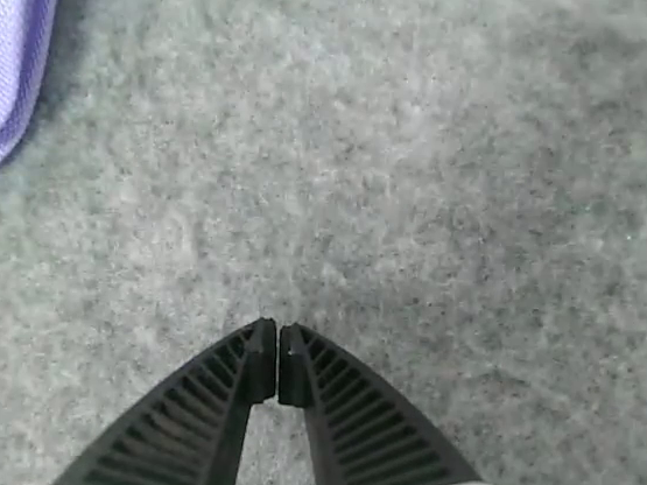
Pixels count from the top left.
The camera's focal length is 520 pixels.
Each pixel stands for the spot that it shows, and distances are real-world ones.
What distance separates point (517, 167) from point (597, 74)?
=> 1.3 in.
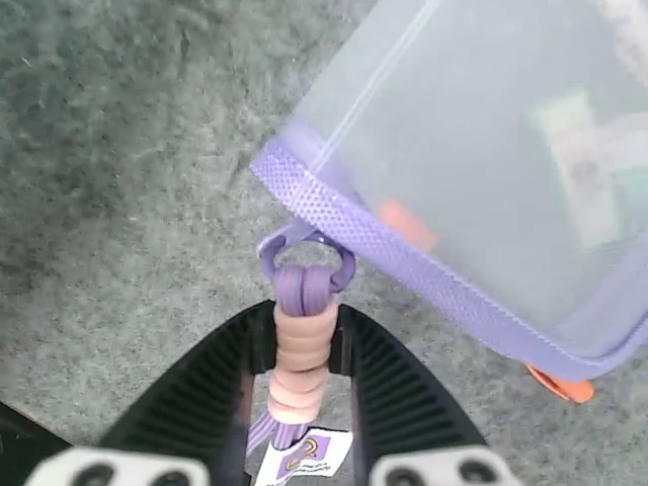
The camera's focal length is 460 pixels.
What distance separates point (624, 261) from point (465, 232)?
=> 2.9 in.
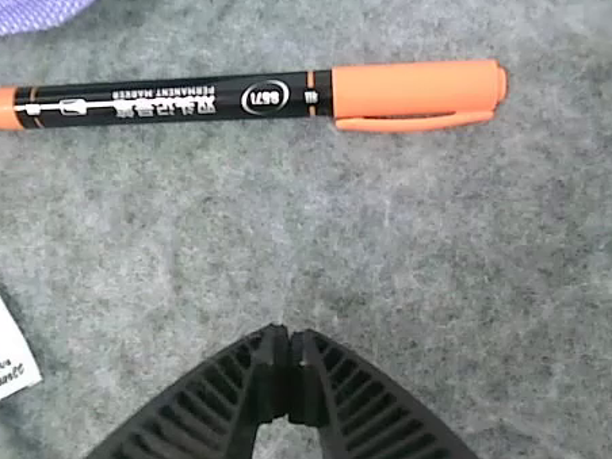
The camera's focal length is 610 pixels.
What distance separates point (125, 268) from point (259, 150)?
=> 1.7 in.
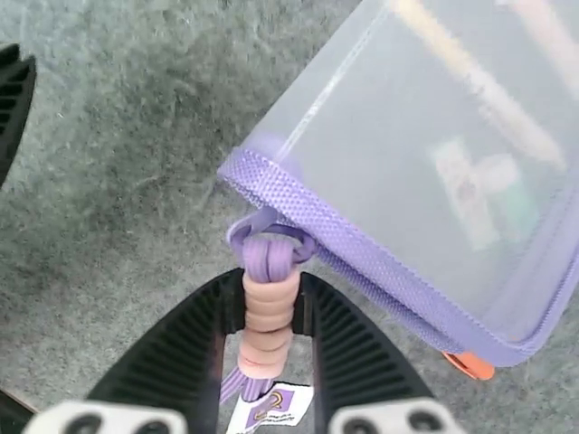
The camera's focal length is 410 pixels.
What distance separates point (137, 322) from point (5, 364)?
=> 3.3 in.
